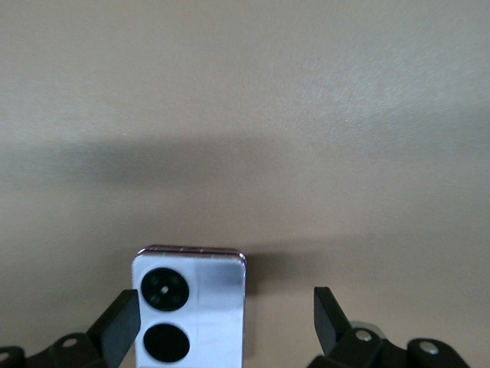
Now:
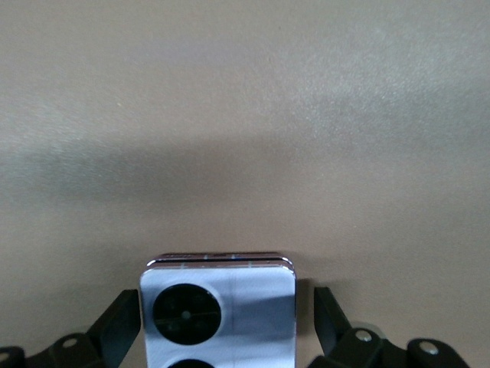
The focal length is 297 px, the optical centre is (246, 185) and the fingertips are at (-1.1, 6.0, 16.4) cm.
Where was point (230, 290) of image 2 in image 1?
[197, 274]
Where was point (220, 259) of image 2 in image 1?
[191, 251]
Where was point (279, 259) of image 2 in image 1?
[234, 254]
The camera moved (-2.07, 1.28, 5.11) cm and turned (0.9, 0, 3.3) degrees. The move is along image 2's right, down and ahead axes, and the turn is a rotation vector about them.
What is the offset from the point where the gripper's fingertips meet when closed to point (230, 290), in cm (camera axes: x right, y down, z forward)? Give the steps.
Match in image 1: (197, 274)
Lens distortion: small
Without the rotation = (197, 274) rotated by (-0.9, 0, -3.3) degrees = (202, 282)
Disparity in x = 202 - 230 = -28 px
Pixels from centre = 202 - 246 = -44 px
Depth = (focal length · move right - pixels from centre · move ahead) / disparity = (297 · (-2.07) - (-44) · 5.11) / (-28) = (-614.79 - (-224.84)) / (-28) = -389.95 / (-28) = 13.9 cm
Right of the camera = (x - centre x) · depth / focal length = (230 - 246) · 13.9 / 297 = -0.7 cm
Down from the camera = (y - centre y) · depth / focal length = (290 - 185) · 13.9 / 297 = 4.9 cm
From the fingertips = (right, down, depth) - fingertips = (-0.7, 4.9, 13.9) - (-1.1, 6.0, 16.4) = (0.4, -1.1, -2.5) cm
Would closing now pinch that exact spot? maybe
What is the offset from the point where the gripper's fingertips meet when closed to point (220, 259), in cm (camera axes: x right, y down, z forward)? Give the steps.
Match in image 1: (191, 251)
Lens distortion: small
Without the rotation = (191, 251) rotated by (-0.9, 0, -3.3) degrees = (195, 259)
Disparity in x = 195 - 220 = -25 px
Pixels from centre = 195 - 246 = -51 px
Depth = (focal length · move right - pixels from centre · move ahead) / disparity = (297 · (-2.07) - (-51) · 5.11) / (-25) = (-614.79 - (-260.61)) / (-25) = -354.18 / (-25) = 14.2 cm
Right of the camera = (x - centre x) · depth / focal length = (220 - 246) · 14.2 / 297 = -1.2 cm
Down from the camera = (y - centre y) · depth / focal length = (259 - 185) · 14.2 / 297 = 3.5 cm
From the fingertips = (right, down, depth) - fingertips = (-1.2, 3.5, 14.2) - (-1.1, 6.0, 16.4) = (-0.1, -2.5, -2.2) cm
Would closing now pinch that exact spot? no
